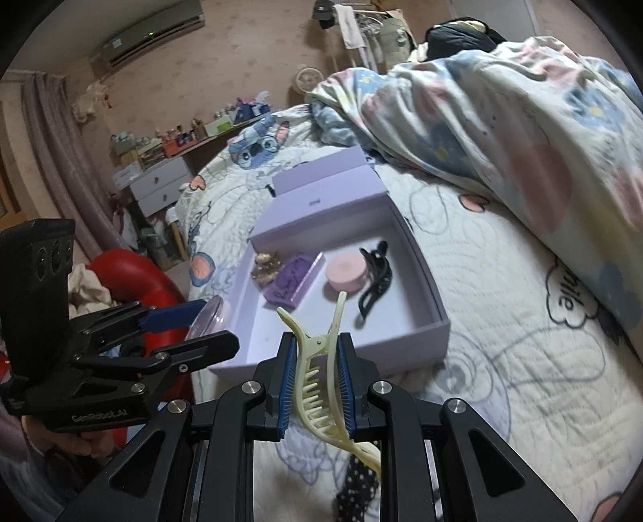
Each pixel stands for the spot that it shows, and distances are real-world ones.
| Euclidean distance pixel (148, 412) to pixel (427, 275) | 0.230 m |
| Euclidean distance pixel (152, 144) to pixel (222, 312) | 1.914 m |
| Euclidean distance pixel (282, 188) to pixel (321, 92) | 0.485 m |
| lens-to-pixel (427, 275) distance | 0.213 m |
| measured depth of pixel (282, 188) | 0.548 m |
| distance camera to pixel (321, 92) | 0.706 m |
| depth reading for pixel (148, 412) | 0.078 m |
